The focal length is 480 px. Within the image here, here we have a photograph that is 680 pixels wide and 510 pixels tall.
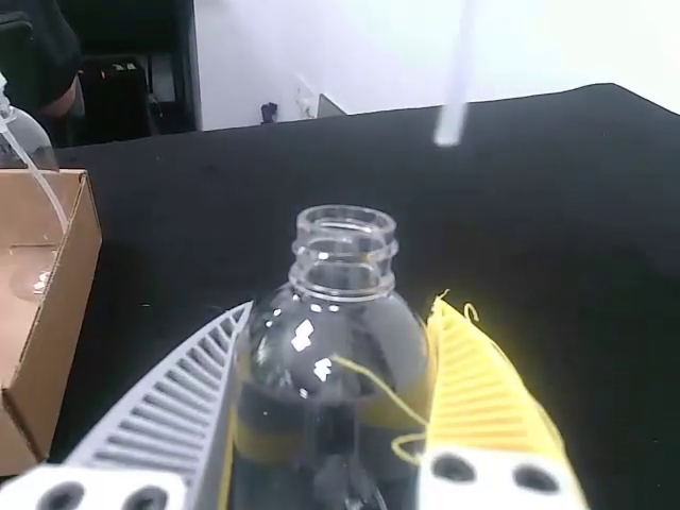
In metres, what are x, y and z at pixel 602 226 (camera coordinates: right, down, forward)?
(0.231, -0.018, 0.407)

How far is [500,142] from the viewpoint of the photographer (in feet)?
1.764

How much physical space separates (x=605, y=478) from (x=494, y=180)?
0.297m

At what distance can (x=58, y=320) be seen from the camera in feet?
0.791

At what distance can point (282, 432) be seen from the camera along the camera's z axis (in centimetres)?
9.7

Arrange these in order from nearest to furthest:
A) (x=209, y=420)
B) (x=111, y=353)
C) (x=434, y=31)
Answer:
(x=209, y=420) < (x=111, y=353) < (x=434, y=31)

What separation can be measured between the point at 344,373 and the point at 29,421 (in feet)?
0.535

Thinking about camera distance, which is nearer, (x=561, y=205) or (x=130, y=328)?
(x=130, y=328)

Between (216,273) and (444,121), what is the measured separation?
0.379 meters

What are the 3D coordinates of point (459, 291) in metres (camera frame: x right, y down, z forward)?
(0.089, 0.029, 0.324)

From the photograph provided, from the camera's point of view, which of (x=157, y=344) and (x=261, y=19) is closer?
(x=157, y=344)

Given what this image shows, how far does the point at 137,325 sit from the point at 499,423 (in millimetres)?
238

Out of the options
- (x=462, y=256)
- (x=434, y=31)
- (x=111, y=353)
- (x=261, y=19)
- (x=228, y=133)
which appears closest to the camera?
(x=111, y=353)

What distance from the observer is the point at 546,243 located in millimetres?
379

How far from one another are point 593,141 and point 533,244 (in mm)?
263

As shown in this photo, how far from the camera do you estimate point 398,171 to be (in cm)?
46.5

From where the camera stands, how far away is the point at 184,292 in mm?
305

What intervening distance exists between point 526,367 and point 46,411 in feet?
0.802

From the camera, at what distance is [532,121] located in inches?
23.63

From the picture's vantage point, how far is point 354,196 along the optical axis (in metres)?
0.420

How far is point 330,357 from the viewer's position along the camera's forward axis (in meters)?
0.098

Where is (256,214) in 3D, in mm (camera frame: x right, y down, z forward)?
(-57, -27, 387)
